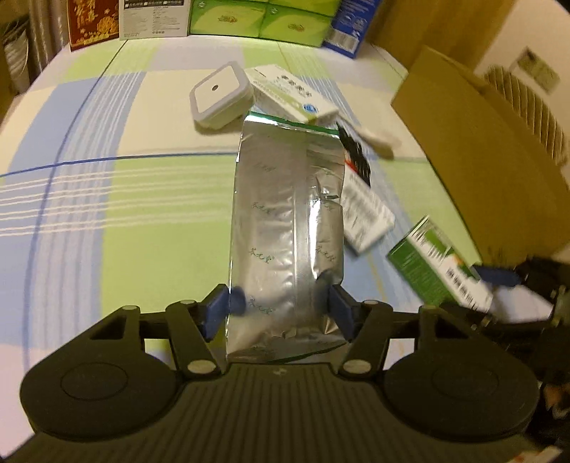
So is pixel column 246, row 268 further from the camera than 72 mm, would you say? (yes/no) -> Yes.
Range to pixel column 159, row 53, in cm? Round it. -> Roughly 32 cm.
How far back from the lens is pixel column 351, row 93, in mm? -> Roughly 375 mm.
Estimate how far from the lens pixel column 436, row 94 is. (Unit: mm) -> Roughly 293 mm.
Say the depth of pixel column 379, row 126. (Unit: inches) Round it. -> Roughly 14 in.
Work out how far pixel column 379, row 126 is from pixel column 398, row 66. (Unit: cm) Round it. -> Roughly 37 cm.
